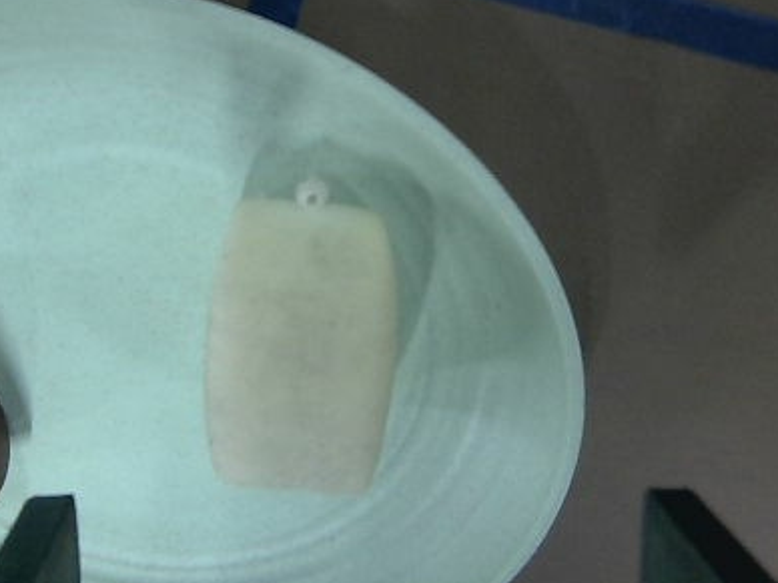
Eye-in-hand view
Compute the lateral displacement of the cream bun located at column 305, row 341 from the center of the fingertips. Measure in m.
left 0.008 metres
I'm the arm. In my wrist camera, how far is the cream bun located at column 305, row 341 above or below where I'm pointing (m)?
up 0.027 metres
How much further along its pointing direction must the tool tip go to reach the level of the cream bun located at column 305, row 341 (m)?
0.014 metres
